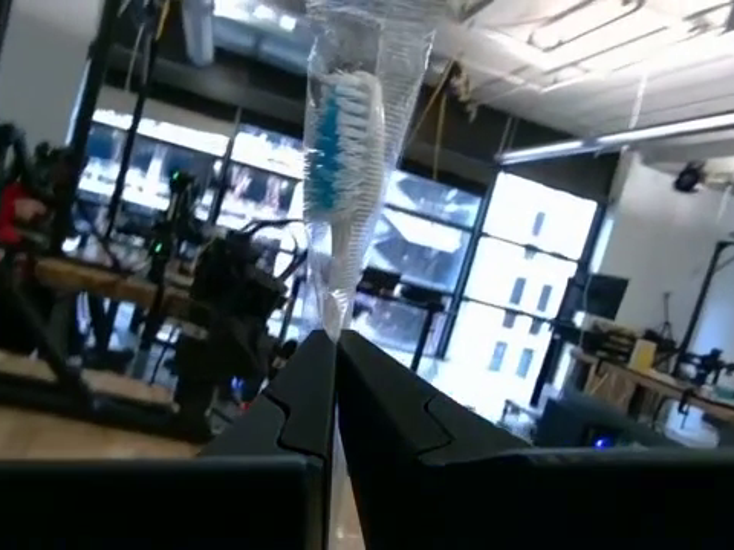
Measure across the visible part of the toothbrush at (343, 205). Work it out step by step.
Physical size ≈ 1.6 cm
Edges: (304, 204), (376, 207)
Size in pixels = √((376 − 304)² + (207 − 204)²) = 72 px
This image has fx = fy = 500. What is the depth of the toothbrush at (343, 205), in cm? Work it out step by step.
Distance = focal length × physical size / size in pixels = 500 × 1.6 / 72 = 11.1 cm
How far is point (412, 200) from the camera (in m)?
4.835
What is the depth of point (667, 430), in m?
2.981
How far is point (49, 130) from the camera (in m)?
3.418
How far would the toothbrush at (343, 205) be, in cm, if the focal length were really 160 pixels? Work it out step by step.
Distance = focal length × physical size / size in pixels = 160 × 1.6 / 72 = 3.6 cm
